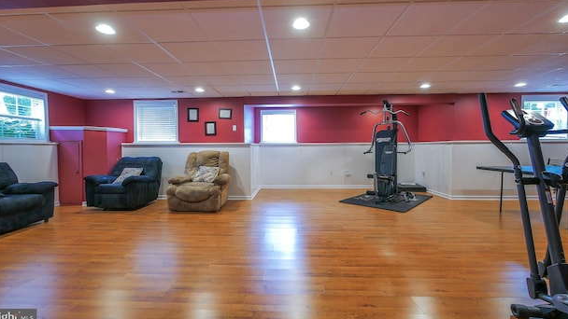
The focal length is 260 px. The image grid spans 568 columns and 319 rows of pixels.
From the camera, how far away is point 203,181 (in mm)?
4688

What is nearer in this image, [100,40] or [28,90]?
[100,40]

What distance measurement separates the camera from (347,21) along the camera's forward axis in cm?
246

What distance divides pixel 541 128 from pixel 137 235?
155 inches

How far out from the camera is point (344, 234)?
10.4 feet

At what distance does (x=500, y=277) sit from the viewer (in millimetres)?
2137

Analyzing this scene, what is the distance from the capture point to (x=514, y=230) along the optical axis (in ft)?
10.7

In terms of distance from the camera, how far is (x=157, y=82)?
467 centimetres

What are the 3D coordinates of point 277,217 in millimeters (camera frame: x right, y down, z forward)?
(-95, 896, 3924)

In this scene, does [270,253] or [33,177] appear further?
[33,177]

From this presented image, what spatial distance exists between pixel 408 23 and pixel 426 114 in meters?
5.00

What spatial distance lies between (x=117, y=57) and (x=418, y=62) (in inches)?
163

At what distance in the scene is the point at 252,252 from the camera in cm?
264

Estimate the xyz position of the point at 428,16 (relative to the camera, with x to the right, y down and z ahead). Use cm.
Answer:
(133, -132, 237)

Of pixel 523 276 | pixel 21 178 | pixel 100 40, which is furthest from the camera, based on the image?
pixel 21 178

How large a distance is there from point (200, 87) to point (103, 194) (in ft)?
8.55

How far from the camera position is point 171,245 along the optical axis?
2818mm

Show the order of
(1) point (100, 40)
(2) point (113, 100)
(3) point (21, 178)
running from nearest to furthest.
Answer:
(1) point (100, 40) < (3) point (21, 178) < (2) point (113, 100)

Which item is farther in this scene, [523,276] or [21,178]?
[21,178]

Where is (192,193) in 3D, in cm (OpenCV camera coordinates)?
(-151, 56, 422)

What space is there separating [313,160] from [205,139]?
2786 mm

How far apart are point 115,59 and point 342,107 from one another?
5.27 m

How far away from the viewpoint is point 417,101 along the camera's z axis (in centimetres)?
581
